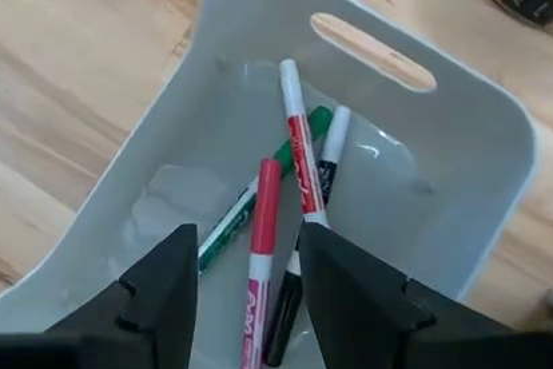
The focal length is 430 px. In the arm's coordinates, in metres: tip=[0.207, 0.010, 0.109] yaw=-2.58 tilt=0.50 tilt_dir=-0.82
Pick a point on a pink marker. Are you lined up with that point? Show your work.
Pink marker: pixel (271, 167)
Spot straight below the gripper: (256, 232)
Gap right in the picture ≈ 0.008 m
Gap up in the picture ≈ 0.032 m
Picture right, in the arm's axes = (cos(yaw), sin(yaw)) = (cos(-2.58), sin(-2.58)) = (-0.846, -0.533)
Picture up, in the arm's axes = (-sin(yaw), cos(yaw)) = (0.533, -0.846)
Move = gap right · picture right + gap up · picture up = 0.008 · (-0.846, -0.533) + 0.032 · (0.533, -0.846) = (0.010, -0.031) m
Target = tip + move = (0.207, 0.010) + (0.010, -0.031) = (0.217, -0.021) m
Length of the move = √(0.010² + (-0.031)²) = 0.033 m
Lined up (within 0.02 m)? 0.033 ≥ 0.02, so no
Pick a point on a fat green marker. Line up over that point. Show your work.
Fat green marker: pixel (238, 214)
Spot straight below the gripper: (256, 232)
Gap right in the picture ≈ -0.009 m
Gap up in the picture ≈ 0.008 m
Picture right, in the arm's axes = (cos(yaw), sin(yaw)) = (cos(-2.58), sin(-2.58)) = (-0.846, -0.533)
Picture up, in the arm's axes = (-sin(yaw), cos(yaw)) = (0.533, -0.846)
Move = gap right · picture right + gap up · picture up = -0.009 · (-0.846, -0.533) + 0.008 · (0.533, -0.846) = (0.012, -0.002) m
Target = tip + move = (0.207, 0.010) + (0.012, -0.002) = (0.219, 0.008) m
Length of the move = √(0.012² + (-0.002)²) = 0.012 m
Lined up before moving (within 0.02 m)? 0.012 < 0.02, so yes
